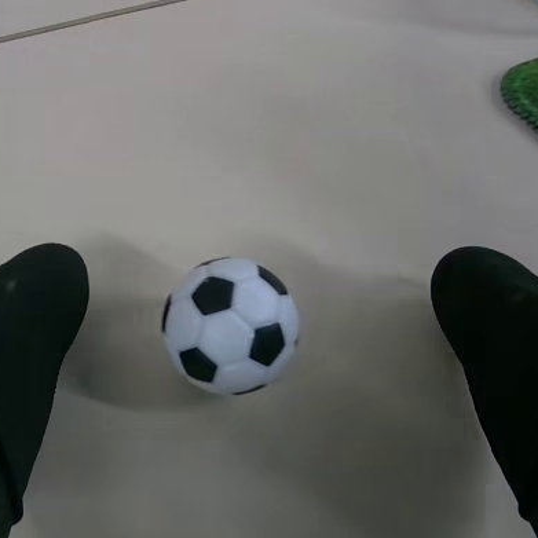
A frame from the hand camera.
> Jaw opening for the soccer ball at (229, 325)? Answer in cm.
2.2 cm
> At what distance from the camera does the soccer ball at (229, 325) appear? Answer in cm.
8.3 cm
